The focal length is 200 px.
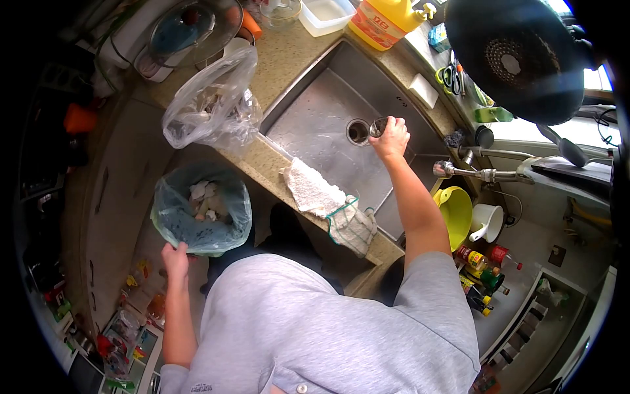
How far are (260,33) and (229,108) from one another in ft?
0.741

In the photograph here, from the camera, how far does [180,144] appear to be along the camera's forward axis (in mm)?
306

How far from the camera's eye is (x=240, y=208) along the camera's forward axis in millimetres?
502

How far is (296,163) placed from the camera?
48.7 centimetres

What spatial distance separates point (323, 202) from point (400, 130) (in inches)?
11.60

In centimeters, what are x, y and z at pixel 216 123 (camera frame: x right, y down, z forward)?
(-21.5, -14.9, 36.7)

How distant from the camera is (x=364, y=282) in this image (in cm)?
60.1

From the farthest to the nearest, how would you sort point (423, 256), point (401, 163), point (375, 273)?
point (375, 273), point (401, 163), point (423, 256)

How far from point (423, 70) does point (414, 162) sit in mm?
827

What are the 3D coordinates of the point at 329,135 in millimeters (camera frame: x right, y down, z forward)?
(37, -217, 727)

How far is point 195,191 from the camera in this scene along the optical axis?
1.916ft

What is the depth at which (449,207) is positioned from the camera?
634mm

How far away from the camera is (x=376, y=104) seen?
93.8 cm

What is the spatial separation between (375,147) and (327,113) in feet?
0.901

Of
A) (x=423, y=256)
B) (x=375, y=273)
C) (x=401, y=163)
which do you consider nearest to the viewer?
(x=423, y=256)

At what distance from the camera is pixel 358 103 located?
719 millimetres

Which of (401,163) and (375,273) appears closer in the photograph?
(401,163)

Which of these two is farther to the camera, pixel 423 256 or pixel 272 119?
pixel 272 119

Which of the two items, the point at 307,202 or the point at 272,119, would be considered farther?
the point at 272,119

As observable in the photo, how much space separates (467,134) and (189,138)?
2.823 ft

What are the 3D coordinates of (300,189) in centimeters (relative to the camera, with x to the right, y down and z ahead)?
(-4.7, -1.2, 50.0)

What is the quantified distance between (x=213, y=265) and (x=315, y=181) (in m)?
0.370

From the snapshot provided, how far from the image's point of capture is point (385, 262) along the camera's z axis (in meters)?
0.607
